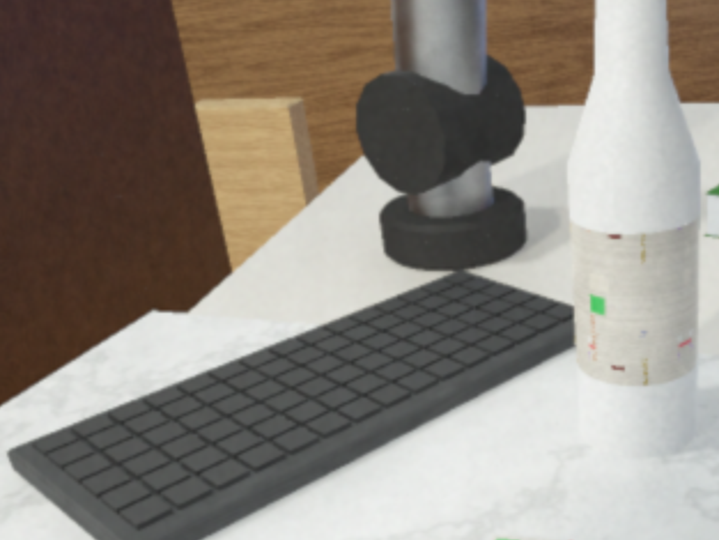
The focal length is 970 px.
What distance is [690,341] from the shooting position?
43.6 centimetres

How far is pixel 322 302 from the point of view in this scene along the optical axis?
0.695 metres

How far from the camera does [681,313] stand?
426 mm

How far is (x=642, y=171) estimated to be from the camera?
402mm

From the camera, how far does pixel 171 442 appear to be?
0.502 meters

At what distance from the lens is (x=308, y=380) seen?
0.546 m

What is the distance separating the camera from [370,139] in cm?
72.7

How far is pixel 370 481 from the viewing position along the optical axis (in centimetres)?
47.0

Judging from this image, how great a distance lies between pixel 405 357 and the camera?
558mm
